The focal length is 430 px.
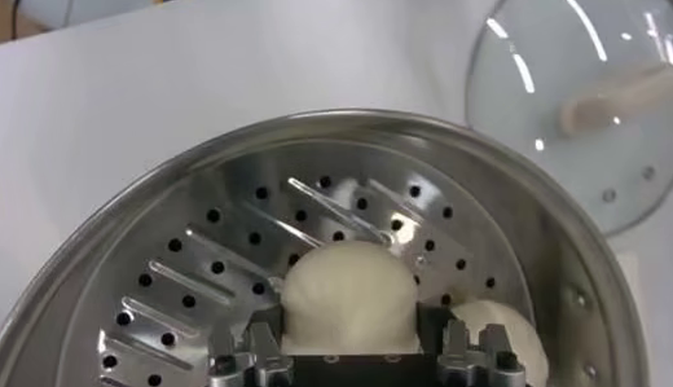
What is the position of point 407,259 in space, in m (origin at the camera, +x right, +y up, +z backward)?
(0.042, -0.039, -0.252)

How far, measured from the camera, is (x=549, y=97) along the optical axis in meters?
0.444

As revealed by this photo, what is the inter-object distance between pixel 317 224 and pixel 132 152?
200 millimetres

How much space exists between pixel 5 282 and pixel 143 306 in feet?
0.652

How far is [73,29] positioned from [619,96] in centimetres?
48.9

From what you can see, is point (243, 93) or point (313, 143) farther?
point (243, 93)

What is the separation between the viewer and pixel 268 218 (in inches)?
8.99

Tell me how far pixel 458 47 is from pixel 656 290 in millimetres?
362

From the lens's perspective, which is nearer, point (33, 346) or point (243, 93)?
point (33, 346)

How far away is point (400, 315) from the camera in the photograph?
0.223m

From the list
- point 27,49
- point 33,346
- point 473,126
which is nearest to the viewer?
point 33,346

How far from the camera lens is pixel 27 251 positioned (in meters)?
0.332

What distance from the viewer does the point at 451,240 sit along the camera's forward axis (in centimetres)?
25.8

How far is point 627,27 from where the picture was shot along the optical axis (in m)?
0.466

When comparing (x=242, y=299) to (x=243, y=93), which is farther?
(x=243, y=93)

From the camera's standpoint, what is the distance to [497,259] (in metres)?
0.265

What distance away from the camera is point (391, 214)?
9.73 inches

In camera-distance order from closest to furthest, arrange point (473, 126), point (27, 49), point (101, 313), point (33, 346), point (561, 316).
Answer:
point (33, 346) < point (101, 313) < point (561, 316) < point (27, 49) < point (473, 126)

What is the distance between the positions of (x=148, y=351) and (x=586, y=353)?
23.9 cm

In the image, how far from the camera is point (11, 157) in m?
0.329

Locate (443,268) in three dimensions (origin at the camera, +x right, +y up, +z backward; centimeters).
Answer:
(6.5, -4.6, -25.9)

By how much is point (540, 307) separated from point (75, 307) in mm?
261

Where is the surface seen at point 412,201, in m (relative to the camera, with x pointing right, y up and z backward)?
(0.044, -0.005, -0.249)
